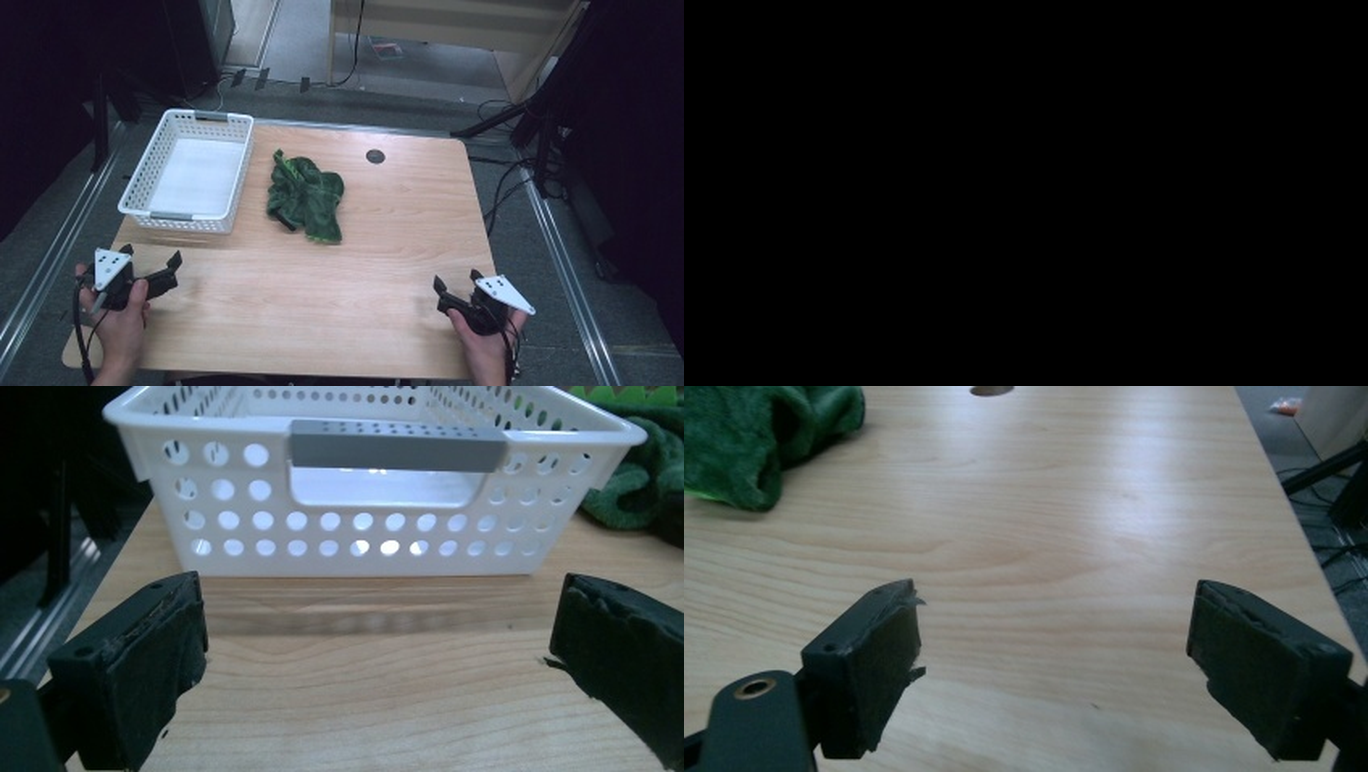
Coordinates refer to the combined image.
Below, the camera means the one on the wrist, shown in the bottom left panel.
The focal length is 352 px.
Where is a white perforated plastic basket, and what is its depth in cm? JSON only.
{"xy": [379, 537], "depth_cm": 16.8}
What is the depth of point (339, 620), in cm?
16.4
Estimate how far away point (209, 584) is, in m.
0.176
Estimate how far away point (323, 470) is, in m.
0.283
